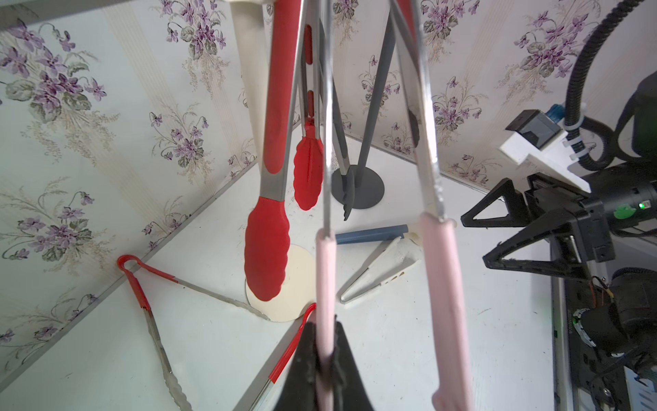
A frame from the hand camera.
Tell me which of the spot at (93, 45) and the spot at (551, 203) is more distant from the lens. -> the spot at (93, 45)
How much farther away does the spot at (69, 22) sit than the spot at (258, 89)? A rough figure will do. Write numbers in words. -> one hundred twenty millimetres
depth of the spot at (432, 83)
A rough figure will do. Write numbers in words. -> five hundred ninety-one millimetres
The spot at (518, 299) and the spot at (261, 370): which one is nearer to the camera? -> the spot at (261, 370)
